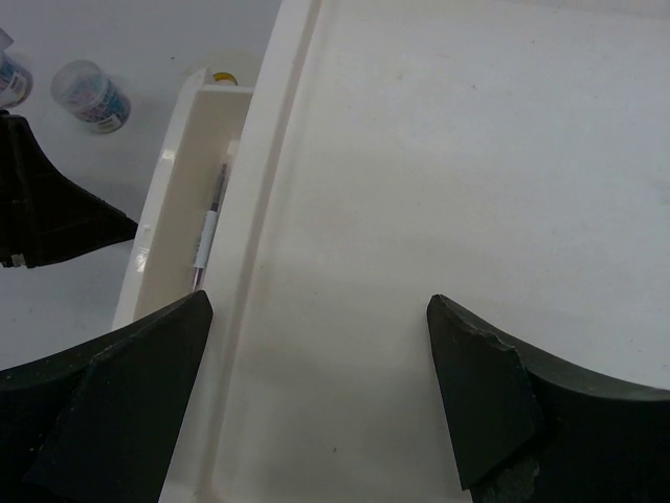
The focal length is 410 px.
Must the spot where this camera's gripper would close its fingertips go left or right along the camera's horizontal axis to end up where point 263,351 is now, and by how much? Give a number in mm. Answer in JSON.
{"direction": "left", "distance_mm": 21}

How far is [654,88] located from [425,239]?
114 millimetres

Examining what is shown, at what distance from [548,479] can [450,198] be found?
111mm

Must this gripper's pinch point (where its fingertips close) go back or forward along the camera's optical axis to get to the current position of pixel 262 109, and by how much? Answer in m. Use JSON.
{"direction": "forward", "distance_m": 0.023}

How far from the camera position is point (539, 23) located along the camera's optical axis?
0.589 ft

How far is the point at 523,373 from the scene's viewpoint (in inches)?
3.11

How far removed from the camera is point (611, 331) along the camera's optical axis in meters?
0.142

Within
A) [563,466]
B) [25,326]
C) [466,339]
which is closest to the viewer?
[563,466]

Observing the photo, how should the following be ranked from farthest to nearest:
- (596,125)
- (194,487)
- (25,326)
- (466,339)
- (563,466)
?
(25,326) > (596,125) > (194,487) > (466,339) > (563,466)

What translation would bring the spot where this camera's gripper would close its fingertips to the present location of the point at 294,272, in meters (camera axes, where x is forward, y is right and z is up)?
(0.010, -0.009, 0.011)

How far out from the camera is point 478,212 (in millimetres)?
159

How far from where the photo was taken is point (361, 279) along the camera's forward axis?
6.17 inches

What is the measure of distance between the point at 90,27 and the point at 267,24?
0.767 feet

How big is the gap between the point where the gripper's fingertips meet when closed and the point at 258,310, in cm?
2.4

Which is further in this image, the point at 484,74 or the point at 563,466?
the point at 484,74

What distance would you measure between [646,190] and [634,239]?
2.1 centimetres

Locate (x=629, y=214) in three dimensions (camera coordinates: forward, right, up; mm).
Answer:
(153, 111, 16)

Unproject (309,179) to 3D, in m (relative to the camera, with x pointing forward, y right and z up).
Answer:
(0.169, -0.011, 0.032)

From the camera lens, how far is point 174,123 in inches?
11.60

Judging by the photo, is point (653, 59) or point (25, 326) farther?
point (25, 326)

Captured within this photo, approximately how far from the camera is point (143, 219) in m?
0.278

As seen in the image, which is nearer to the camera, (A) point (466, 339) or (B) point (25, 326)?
(A) point (466, 339)

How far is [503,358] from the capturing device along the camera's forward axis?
8.8 centimetres

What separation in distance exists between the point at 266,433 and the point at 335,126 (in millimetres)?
125

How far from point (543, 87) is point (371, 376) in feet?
0.455

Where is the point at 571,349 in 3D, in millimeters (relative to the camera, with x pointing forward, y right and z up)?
(142, 82, -32)

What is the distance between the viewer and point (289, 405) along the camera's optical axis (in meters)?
0.147
